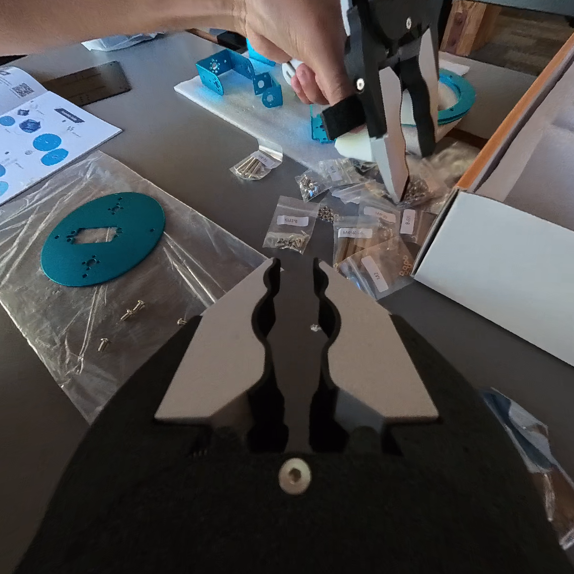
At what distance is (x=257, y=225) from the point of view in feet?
0.852

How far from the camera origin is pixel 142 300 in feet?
0.762

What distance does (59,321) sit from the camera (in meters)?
0.232

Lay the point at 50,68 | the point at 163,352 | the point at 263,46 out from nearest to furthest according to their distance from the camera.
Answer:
the point at 163,352, the point at 263,46, the point at 50,68

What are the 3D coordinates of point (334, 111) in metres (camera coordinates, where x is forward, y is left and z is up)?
(0.213, -0.038, 0.138)

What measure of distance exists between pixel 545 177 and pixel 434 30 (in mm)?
141

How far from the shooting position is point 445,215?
0.512ft

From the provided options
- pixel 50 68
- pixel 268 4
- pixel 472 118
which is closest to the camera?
pixel 268 4

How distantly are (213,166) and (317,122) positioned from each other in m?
0.131

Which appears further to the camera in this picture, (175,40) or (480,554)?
(175,40)

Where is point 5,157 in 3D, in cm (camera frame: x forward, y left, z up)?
(37.6, 36.8, 17.0)

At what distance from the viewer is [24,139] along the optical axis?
393 millimetres

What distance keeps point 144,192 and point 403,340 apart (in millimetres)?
318

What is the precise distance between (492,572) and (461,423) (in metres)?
0.026

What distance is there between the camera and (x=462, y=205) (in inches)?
5.48

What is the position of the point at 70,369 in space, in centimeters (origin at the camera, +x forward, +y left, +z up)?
(20.9, 16.1, -6.2)

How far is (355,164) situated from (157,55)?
18.50 inches

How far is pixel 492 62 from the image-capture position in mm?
1771

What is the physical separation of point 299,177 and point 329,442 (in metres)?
0.245

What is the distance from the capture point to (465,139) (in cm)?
28.7

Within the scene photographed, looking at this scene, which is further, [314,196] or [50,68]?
[50,68]

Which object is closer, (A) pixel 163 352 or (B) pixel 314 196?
(A) pixel 163 352

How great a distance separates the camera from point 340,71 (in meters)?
0.202
